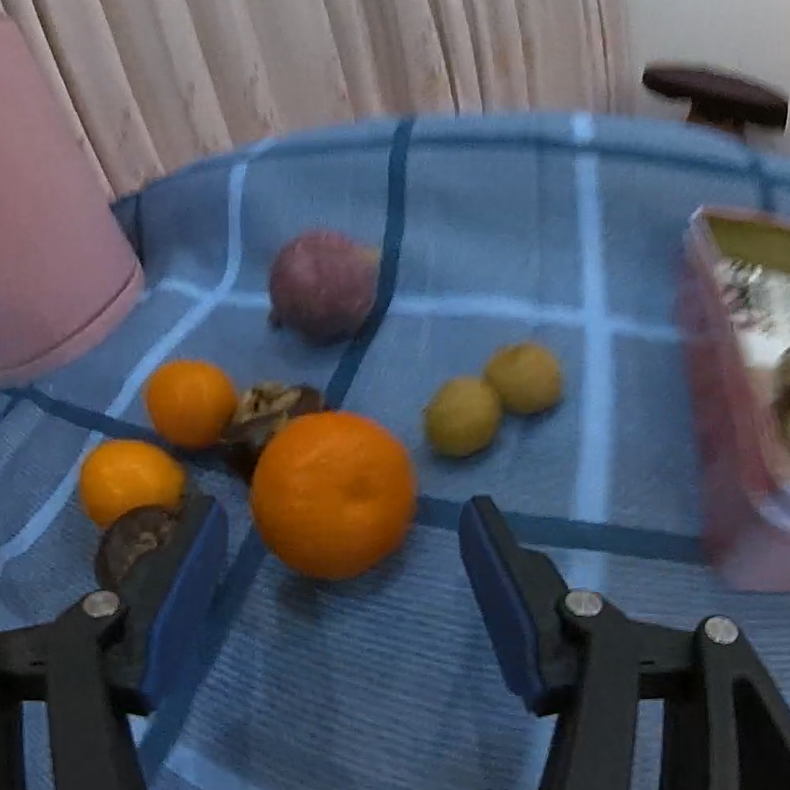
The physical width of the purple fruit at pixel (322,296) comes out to 2 inches.
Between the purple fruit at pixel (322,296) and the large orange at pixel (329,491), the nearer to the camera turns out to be the large orange.
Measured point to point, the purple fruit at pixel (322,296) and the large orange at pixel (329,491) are 4 inches apart.
